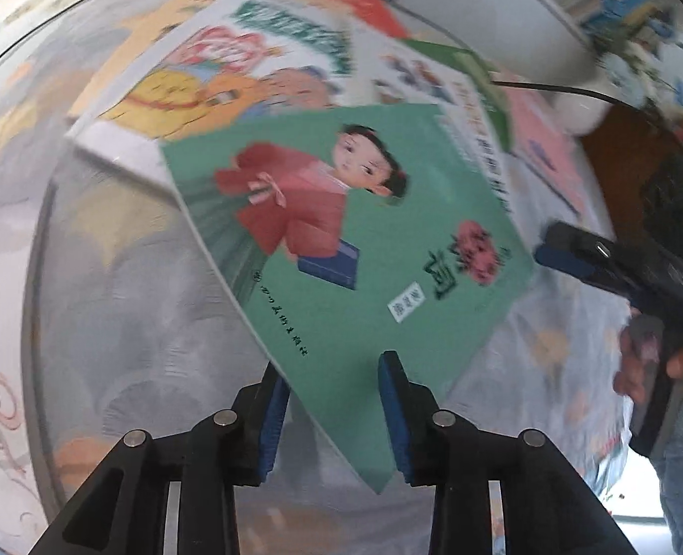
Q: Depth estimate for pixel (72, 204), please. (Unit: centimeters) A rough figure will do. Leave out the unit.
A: 13
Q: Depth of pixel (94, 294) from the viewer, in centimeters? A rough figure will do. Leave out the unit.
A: 12
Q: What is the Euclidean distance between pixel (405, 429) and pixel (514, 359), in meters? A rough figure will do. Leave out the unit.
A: 0.18
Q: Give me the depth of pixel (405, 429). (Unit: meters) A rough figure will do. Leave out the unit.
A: 0.08
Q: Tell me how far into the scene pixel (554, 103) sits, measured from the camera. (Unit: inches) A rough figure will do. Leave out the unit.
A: 17
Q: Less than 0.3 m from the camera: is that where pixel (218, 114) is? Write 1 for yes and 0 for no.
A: 1
